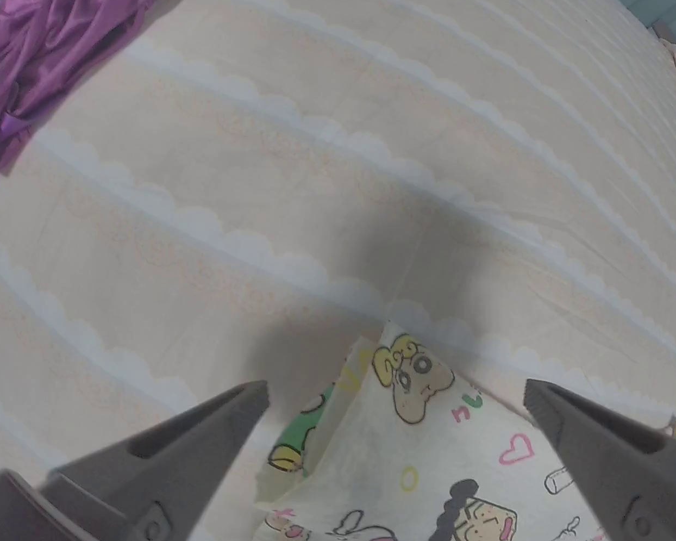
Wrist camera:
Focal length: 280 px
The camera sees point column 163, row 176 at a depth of 0.133 metres.
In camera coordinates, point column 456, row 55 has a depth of 0.166 metres.
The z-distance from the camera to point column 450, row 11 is 0.173 metres.
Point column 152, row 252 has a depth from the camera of 0.129 metres.
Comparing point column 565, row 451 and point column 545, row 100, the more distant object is point column 545, row 100.
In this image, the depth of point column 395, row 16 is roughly 0.163 metres.
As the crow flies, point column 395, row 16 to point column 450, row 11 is 0.063 metres.
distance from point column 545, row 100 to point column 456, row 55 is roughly 0.094 metres
